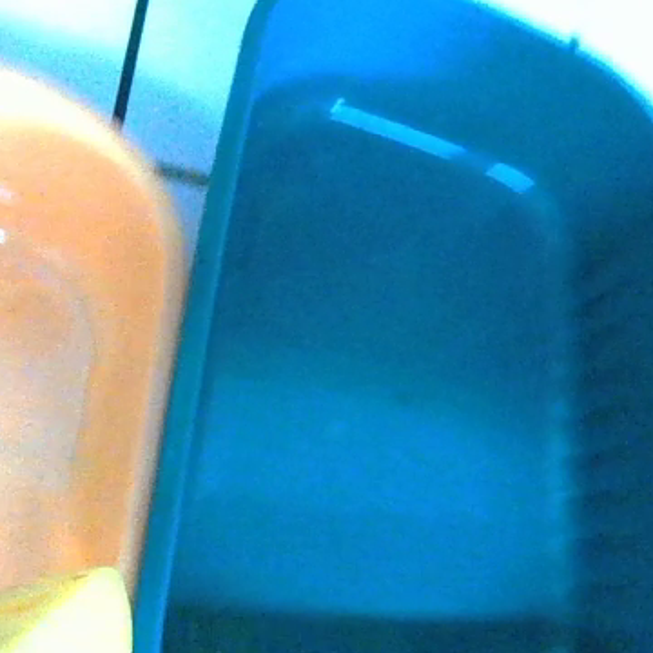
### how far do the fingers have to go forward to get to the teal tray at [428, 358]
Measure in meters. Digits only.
0.161

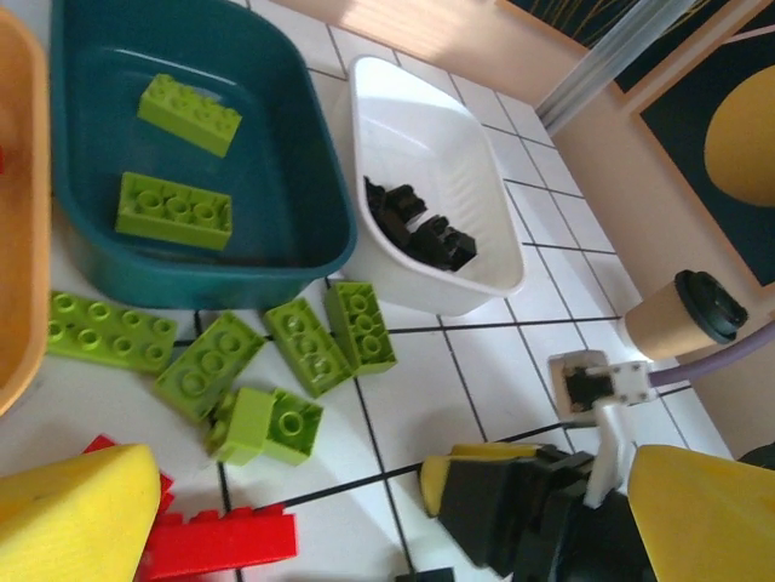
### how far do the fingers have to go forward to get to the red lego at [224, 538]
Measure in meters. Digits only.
0.072

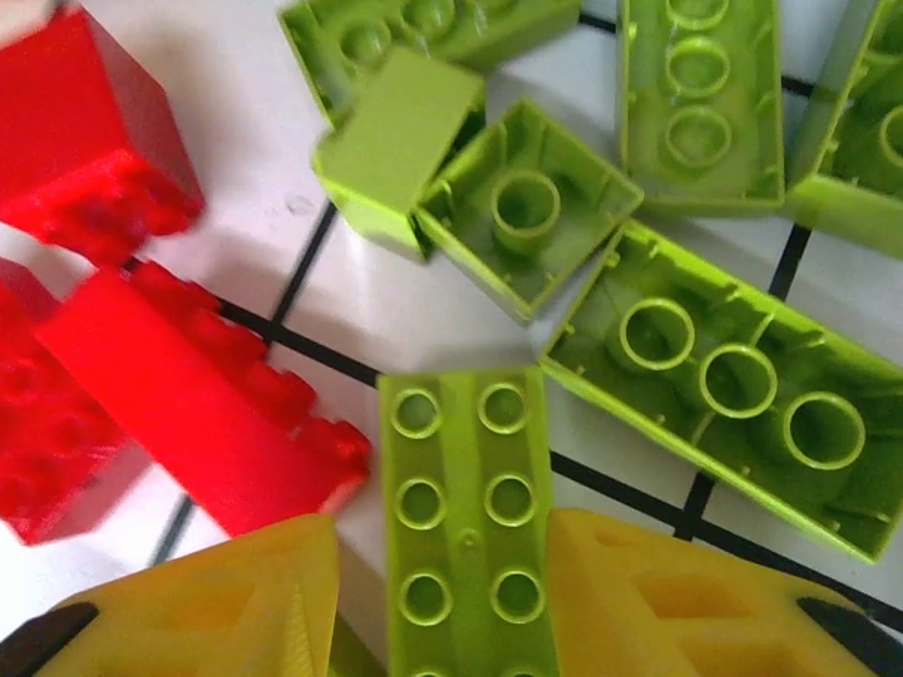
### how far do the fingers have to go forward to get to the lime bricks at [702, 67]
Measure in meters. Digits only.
0.069

